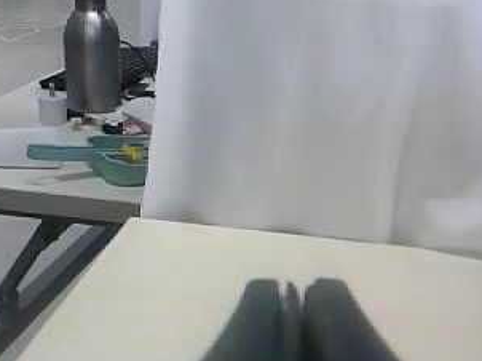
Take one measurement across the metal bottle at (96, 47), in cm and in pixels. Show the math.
Real span ≈ 6.4 cm
Opposite edges: (64, 49), (118, 47)
Apparent span = √((118 − 64)² + (49 − 47)²) = 54 px
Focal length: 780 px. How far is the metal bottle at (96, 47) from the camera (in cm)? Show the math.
Distance from the camera = focal length × real span / apparent span = 780 × 6.4 / 54 = 92.4 cm
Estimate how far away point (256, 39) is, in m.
0.662
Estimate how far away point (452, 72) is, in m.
0.658
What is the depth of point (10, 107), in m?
0.991
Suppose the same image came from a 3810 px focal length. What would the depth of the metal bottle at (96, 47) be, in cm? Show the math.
Distance from the camera = focal length × real span / apparent span = 3810 × 6.4 / 54 = 451.6 cm
